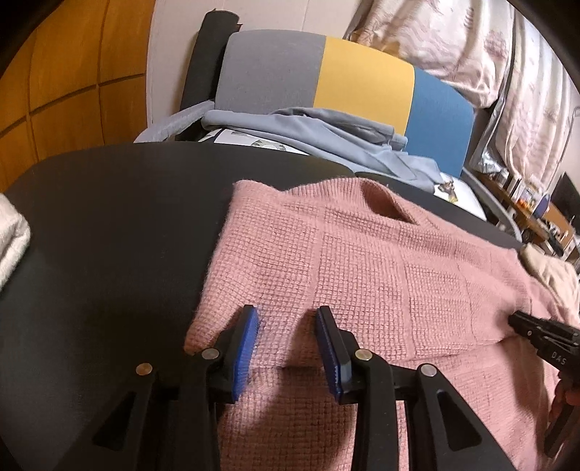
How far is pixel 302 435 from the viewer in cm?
8.2

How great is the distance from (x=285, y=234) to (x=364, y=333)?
8.5 cm

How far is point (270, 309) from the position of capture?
122 millimetres

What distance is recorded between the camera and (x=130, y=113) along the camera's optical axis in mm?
759

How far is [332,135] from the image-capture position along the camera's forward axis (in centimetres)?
58.3

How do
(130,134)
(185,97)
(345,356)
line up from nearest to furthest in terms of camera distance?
(345,356) → (185,97) → (130,134)

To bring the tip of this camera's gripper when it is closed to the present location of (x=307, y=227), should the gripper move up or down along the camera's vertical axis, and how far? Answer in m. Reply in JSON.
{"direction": "up", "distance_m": 0.054}

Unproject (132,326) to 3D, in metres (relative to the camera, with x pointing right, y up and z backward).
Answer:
(-0.098, -0.047, -0.112)

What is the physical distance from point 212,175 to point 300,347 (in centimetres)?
21.9

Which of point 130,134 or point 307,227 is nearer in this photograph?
point 307,227

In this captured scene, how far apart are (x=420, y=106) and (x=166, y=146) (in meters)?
0.904

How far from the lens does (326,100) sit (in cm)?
65.8

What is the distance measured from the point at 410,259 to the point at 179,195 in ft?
0.758

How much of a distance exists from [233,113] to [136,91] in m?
0.728

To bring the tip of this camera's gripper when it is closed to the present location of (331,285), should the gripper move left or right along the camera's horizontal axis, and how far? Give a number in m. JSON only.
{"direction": "right", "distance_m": 0.030}

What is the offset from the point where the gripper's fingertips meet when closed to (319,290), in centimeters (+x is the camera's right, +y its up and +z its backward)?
(2.1, 1.2, -0.5)

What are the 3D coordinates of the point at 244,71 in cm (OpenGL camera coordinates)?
(-14.9, 67.3, -60.9)

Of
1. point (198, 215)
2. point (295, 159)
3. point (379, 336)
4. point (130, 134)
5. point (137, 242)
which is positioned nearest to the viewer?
point (379, 336)

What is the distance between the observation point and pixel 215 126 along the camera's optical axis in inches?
24.28

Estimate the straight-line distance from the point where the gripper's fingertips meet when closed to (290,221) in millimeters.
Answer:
69

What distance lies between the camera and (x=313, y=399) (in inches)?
3.64

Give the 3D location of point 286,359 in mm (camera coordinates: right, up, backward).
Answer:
(1, -54, -105)

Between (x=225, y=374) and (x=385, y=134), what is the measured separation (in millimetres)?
779

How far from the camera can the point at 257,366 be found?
0.329ft

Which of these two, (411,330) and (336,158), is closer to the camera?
(411,330)

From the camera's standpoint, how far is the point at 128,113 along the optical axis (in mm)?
744

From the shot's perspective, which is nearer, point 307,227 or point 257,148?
point 307,227
